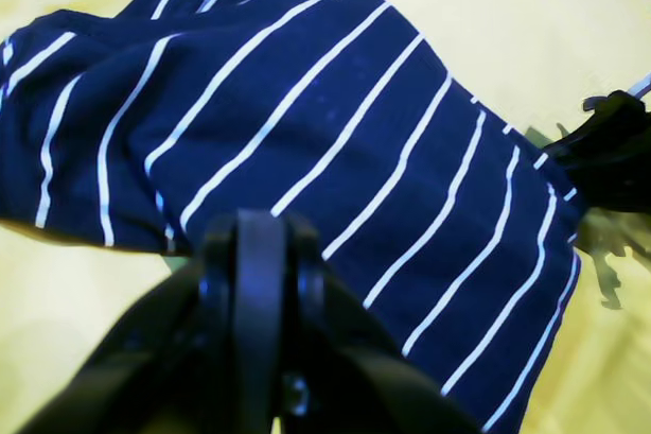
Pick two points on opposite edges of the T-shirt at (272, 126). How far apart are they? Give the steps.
Actual span ≈ 33.1 cm
Edges: (34, 20), (579, 264)
Span in pixels = √((579 − 34)² + (264 − 20)²) = 597 px
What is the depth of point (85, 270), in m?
0.229
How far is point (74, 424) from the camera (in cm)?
6.8
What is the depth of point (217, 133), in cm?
27.1
